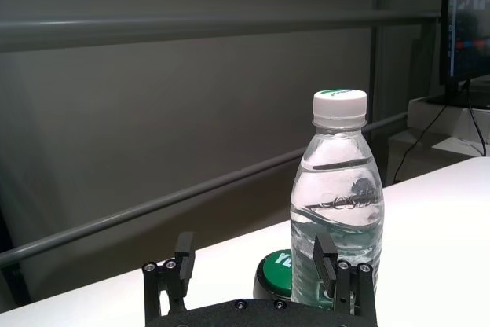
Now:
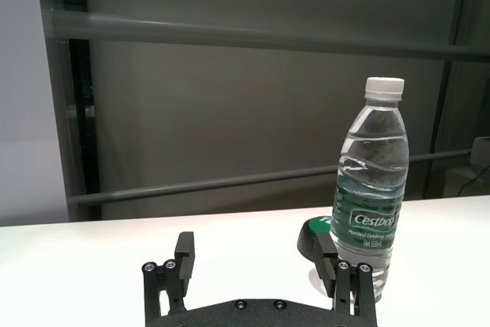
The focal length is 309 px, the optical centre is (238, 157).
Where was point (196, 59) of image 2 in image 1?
[102, 62]
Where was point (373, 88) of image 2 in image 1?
[325, 112]
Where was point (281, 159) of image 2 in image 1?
[224, 158]
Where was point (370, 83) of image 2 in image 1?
[319, 105]
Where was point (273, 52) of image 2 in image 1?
[194, 41]
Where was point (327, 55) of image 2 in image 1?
[254, 36]
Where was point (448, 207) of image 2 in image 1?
[406, 193]
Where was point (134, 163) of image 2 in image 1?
[49, 199]
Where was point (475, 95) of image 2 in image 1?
[402, 57]
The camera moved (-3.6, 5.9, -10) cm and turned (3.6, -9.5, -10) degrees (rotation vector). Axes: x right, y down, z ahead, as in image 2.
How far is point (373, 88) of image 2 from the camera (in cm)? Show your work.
Match in image 1: (325, 112)
Lens distortion: small
Corrected for the turn = (325, 112) rotated by (-3.6, 9.5, 10) degrees = (388, 151)
Disparity in y = 151 - 88 = 63 px
Pixels from centre = 151 - 157 = -6 px
Depth = (focal length * move down - pixels from centre * move ahead) / disparity = (309 * 5.9 - (-6) * (-10)) / 63 = (1823.1 - 60) / 63 = 1763.1 / 63 = 28.0 cm
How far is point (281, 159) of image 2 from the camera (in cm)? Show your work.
Match in image 1: (224, 158)
Lens distortion: small
Corrected for the turn = (224, 158) rotated by (-3.6, 9.5, 10) degrees = (274, 179)
Disparity in y = 179 - 159 = 20 px
Pixels from centre = 179 - 157 = 22 px
Depth = (focal length * move down - pixels from centre * move ahead) / disparity = (309 * 5.9 - 22 * (-10)) / 20 = (1823.1 - (-220)) / 20 = 2043.1 / 20 = 102.2 cm
